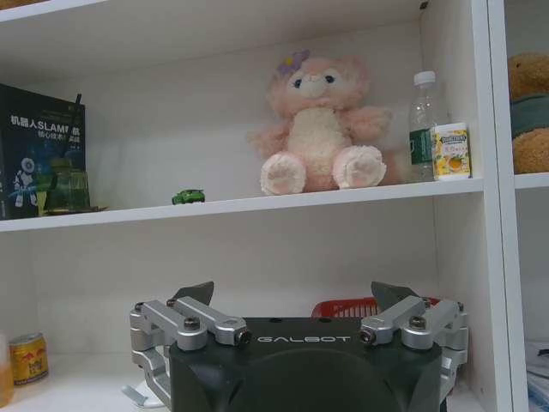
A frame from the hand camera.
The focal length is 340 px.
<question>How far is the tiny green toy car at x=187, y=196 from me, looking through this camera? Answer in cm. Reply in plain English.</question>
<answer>Its depth is about 56cm.</answer>
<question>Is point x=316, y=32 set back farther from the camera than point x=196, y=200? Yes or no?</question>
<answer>Yes.</answer>
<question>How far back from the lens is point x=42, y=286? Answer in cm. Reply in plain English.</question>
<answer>Somewhere near 84cm.</answer>
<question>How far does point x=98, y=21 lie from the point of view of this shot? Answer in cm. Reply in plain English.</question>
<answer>Roughly 57cm.</answer>
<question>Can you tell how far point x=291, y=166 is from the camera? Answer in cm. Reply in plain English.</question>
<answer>I'd estimate 50cm.</answer>
